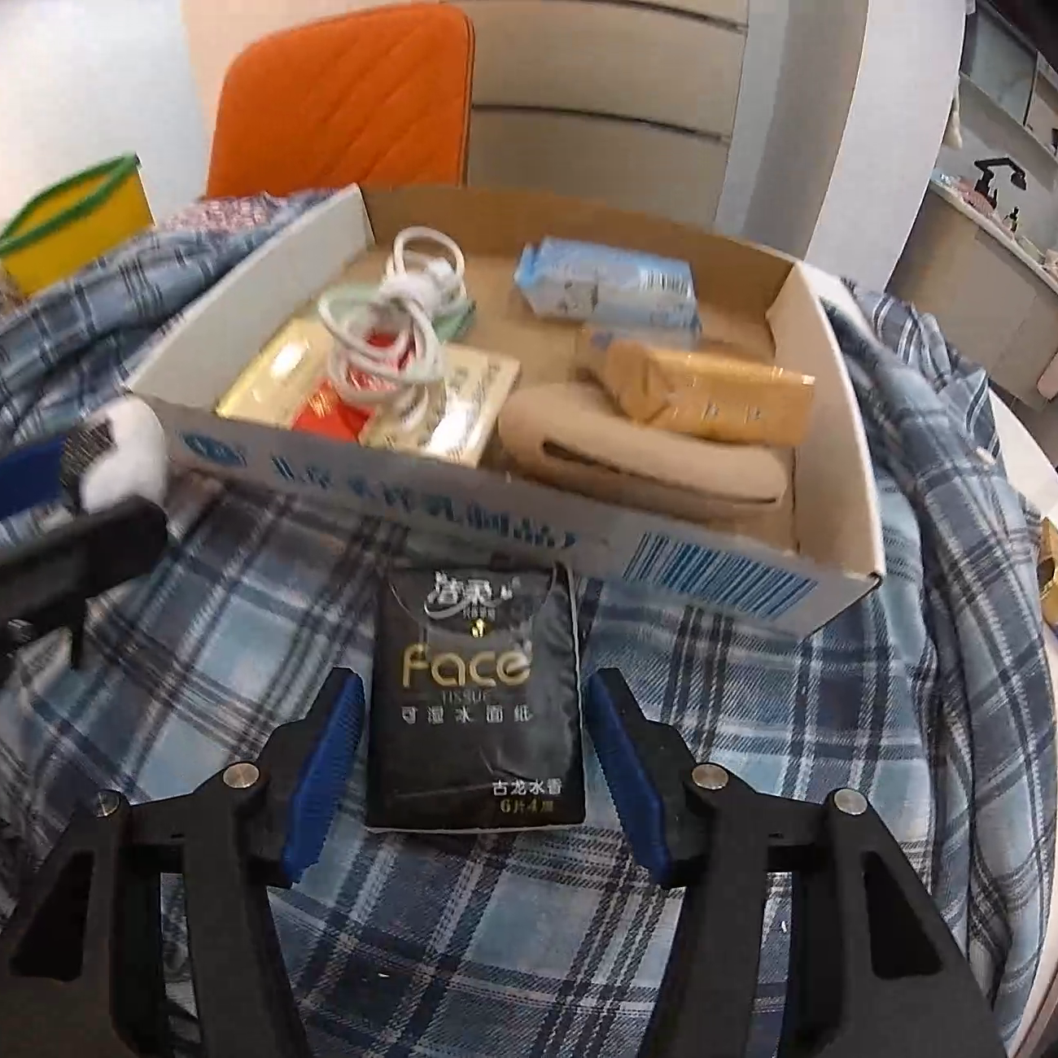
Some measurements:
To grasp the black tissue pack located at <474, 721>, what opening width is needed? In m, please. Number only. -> 0.046
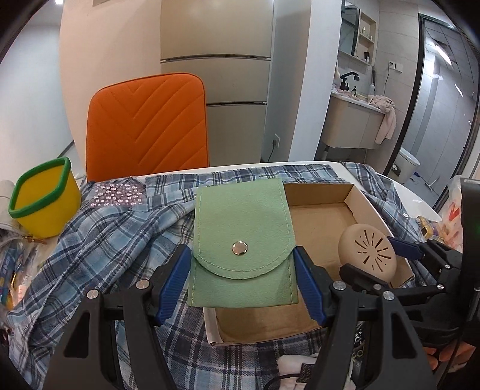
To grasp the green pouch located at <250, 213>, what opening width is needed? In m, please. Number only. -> 0.066
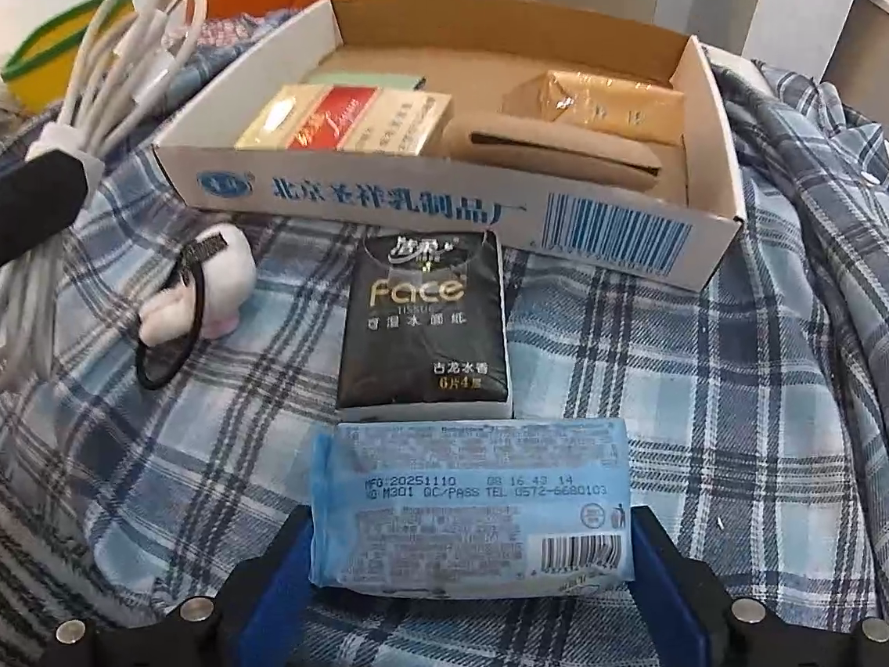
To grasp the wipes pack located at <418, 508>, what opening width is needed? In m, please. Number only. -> 0.040
